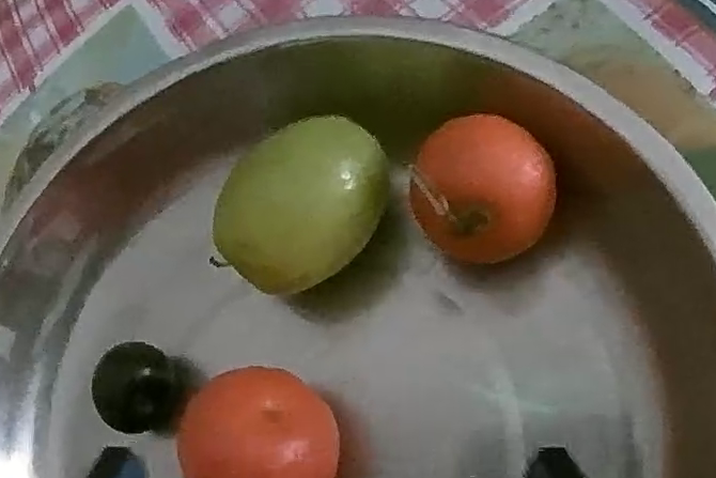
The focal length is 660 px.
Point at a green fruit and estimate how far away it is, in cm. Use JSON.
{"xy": [300, 202], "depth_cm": 16.2}
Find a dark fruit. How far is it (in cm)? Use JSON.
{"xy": [140, 390], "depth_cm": 18.2}
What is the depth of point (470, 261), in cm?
16.5
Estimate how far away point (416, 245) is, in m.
0.18
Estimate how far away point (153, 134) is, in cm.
19.7
